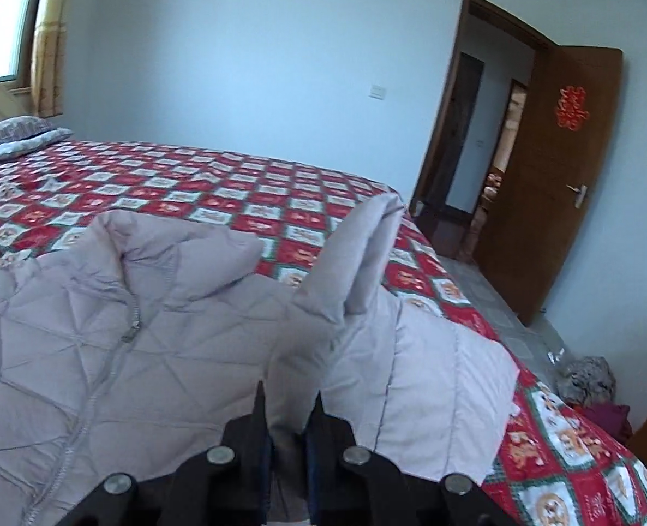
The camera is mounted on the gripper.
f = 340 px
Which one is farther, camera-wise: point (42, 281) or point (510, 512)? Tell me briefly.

That would be point (42, 281).

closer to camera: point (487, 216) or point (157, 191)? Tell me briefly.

Point (157, 191) is closest.

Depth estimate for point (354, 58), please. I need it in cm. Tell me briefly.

Depth: 190.4 cm.

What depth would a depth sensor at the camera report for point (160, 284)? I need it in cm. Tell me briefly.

Roughly 38.2 cm.

